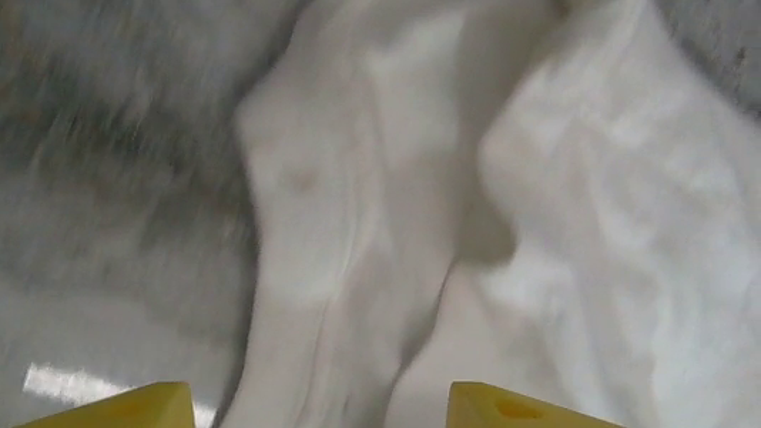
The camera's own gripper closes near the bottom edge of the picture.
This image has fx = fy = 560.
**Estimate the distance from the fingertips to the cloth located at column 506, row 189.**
3.4 inches

